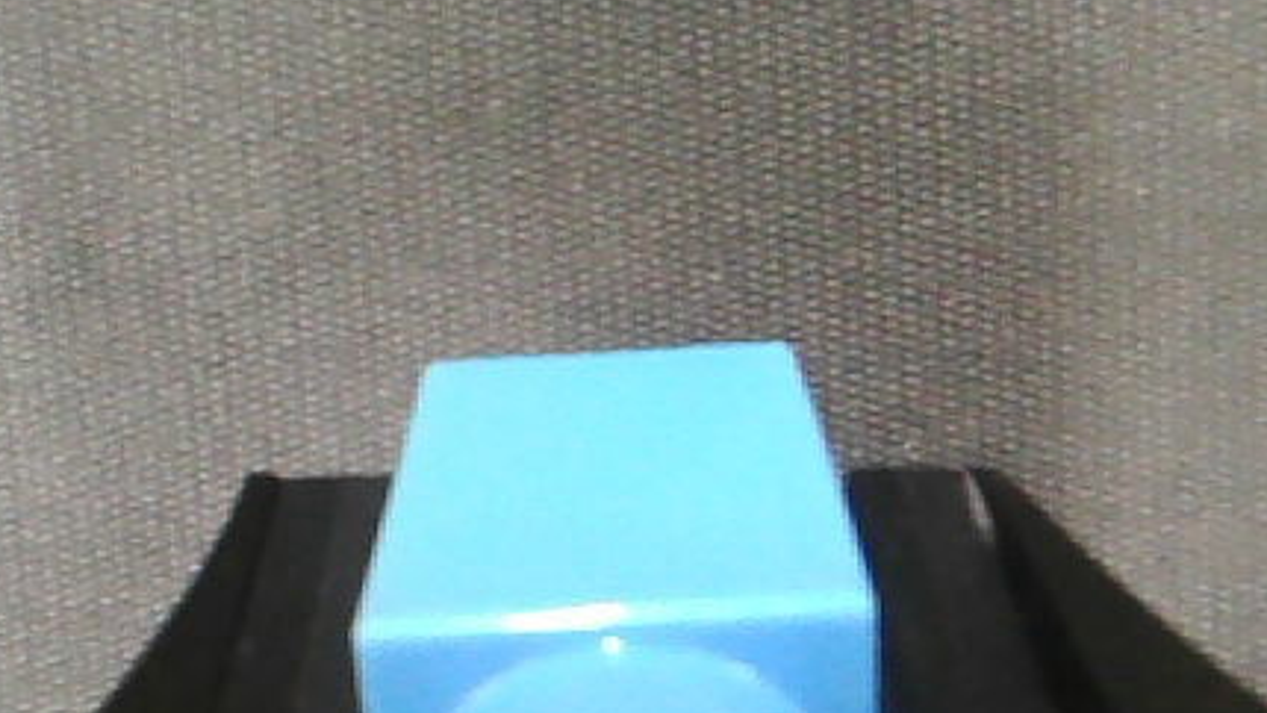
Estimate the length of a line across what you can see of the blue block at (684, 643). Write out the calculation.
Physical size ≈ 2.9 cm
Endpoints: (355, 643), (873, 643)
Size in the image = 873 − 355 = 518 px
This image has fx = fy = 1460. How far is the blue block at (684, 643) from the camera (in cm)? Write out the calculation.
Distance = focal length × physical size / size in the image = 1460 × 2.9 / 518 = 8.2 cm
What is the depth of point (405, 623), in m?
0.081
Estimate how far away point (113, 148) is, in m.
0.186
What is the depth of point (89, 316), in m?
0.189
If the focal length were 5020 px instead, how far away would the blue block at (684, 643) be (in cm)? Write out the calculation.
Distance = focal length × physical size / size in the image = 5020 × 2.9 / 518 = 28.1 cm
